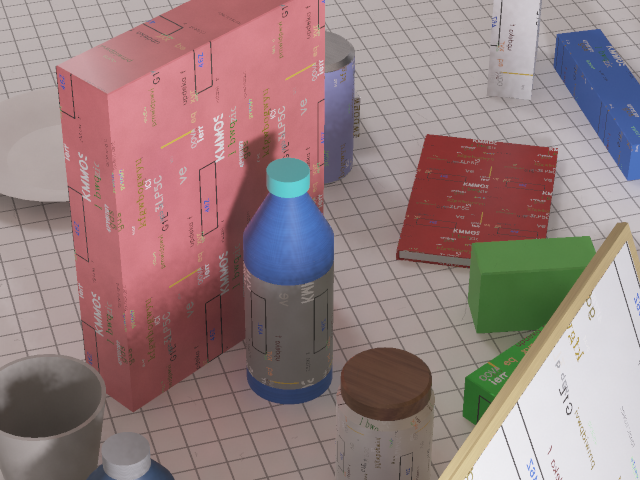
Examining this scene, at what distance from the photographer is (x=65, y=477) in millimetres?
1179

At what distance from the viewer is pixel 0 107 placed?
1.577 meters

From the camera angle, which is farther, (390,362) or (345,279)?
(345,279)

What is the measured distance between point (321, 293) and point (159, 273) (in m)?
0.116

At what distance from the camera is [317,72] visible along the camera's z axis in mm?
1272

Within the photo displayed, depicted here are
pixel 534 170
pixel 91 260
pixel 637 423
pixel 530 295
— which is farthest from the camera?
pixel 534 170

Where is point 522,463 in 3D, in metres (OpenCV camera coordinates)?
(0.116, 0.128, 0.997)

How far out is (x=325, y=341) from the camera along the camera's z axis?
127.3 centimetres

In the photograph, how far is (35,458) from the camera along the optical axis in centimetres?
115.7

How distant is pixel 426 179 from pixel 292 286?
1.029ft

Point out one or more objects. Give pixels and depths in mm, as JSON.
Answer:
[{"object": "block", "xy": [523, 280], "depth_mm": 1328}, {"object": "bottle", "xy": [288, 290], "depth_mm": 1226}]

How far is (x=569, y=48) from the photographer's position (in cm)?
162.7

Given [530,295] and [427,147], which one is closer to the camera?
[530,295]

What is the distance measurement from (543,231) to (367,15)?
1.309ft

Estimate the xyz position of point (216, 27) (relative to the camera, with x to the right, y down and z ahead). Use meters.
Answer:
(-0.070, -0.144, 1.184)

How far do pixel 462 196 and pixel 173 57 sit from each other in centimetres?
40.7

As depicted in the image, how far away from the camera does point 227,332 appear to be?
1.329 metres

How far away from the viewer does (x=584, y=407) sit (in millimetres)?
1061
